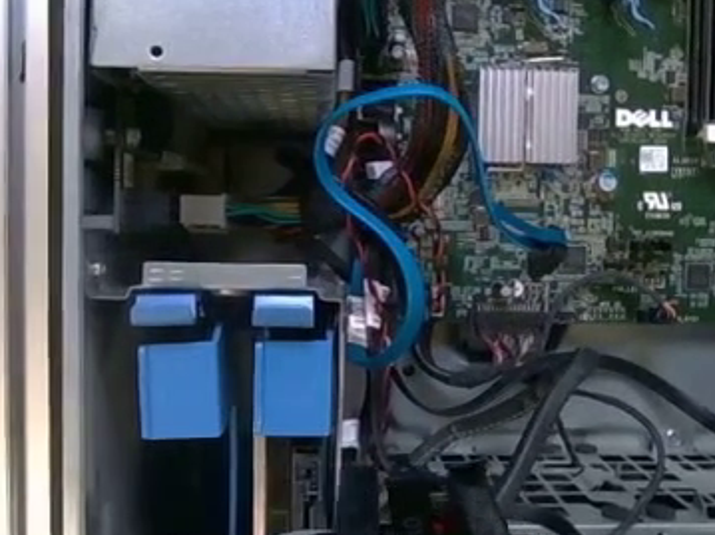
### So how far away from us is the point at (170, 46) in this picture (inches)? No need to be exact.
8 in

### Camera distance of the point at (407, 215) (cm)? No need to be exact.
30 cm

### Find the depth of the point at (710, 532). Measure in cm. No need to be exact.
28 cm

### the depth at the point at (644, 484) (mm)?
326 mm

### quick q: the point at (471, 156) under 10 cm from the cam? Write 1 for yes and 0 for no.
0

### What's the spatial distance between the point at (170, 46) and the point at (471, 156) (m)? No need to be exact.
0.16 m

